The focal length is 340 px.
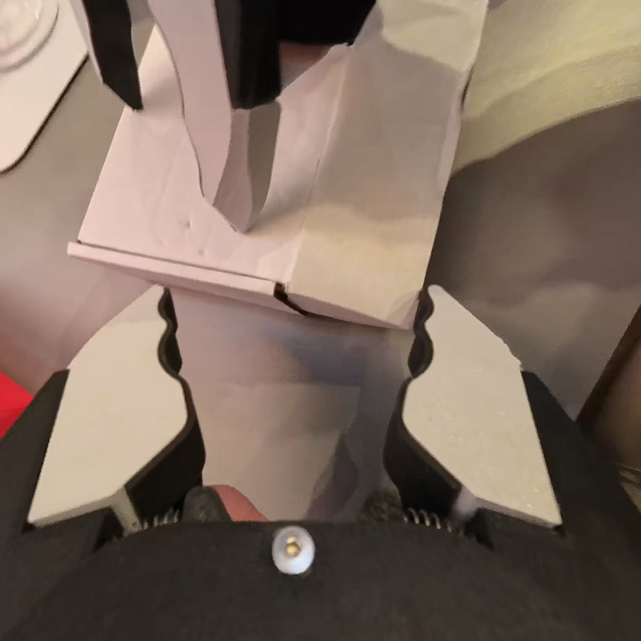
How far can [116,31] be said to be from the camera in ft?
0.394

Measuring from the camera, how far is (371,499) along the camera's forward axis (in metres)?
0.158

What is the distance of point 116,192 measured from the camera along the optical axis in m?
0.149

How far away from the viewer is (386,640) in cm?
4.3

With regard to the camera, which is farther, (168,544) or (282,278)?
(282,278)

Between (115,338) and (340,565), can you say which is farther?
(115,338)

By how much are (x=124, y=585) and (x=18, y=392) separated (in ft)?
0.687

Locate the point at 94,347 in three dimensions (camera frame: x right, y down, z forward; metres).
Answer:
(-0.061, 0.007, 0.088)

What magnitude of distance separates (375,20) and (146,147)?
0.111m

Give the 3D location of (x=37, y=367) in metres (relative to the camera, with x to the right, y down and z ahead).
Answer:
(-0.178, 0.029, 0.202)

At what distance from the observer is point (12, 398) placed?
178 millimetres

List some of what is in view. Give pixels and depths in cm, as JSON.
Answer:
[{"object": "white mailer box", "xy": [352, 183], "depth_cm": 13.3}]

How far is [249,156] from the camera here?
9.5cm

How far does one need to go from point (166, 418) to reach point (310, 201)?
0.094 m

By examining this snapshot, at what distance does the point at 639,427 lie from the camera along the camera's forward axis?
0.569 feet

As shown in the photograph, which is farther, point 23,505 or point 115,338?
point 115,338

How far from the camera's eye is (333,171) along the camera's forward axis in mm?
133

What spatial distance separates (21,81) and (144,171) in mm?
212
